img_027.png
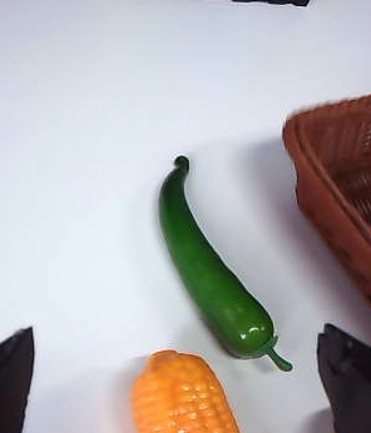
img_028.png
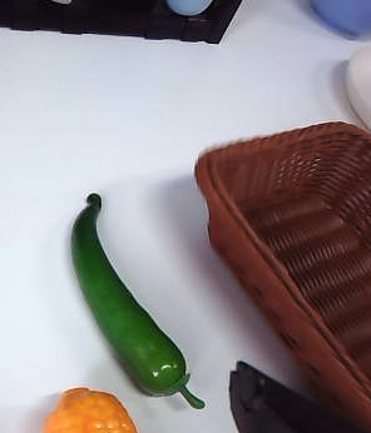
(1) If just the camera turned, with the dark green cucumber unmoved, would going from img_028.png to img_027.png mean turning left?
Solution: Yes
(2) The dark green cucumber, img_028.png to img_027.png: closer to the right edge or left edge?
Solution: Right edge
